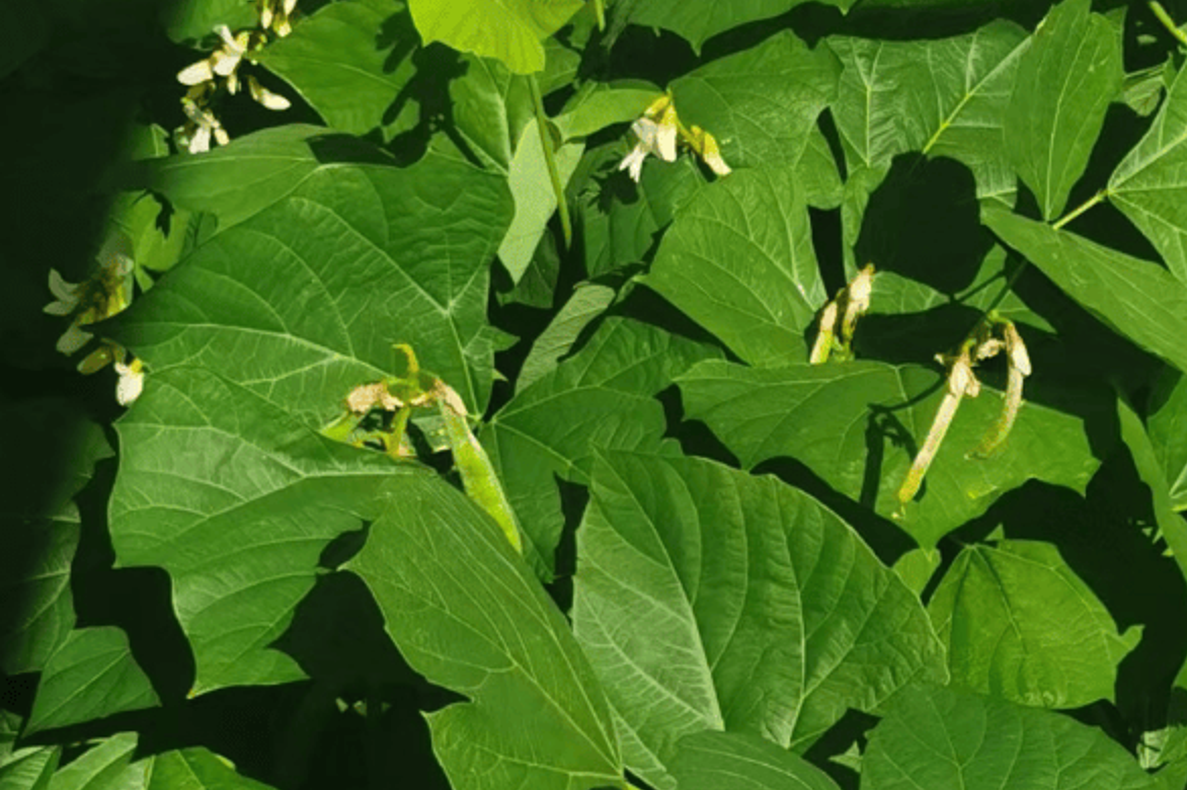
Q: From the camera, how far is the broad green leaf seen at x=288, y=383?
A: About 0.885 m
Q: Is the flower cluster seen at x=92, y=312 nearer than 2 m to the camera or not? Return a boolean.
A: True
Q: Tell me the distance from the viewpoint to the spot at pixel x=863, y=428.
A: About 0.861 m
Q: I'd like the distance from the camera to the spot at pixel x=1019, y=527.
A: About 0.925 m
